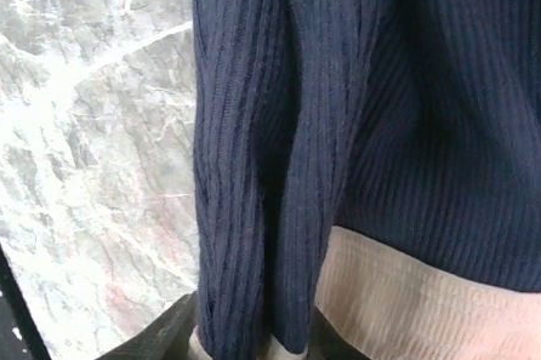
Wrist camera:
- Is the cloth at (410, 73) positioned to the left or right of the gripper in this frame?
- From what I can see, right.
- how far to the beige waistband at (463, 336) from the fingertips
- Distance is 5.9 cm.
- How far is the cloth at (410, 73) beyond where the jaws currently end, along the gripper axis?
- 2.8 cm or so.
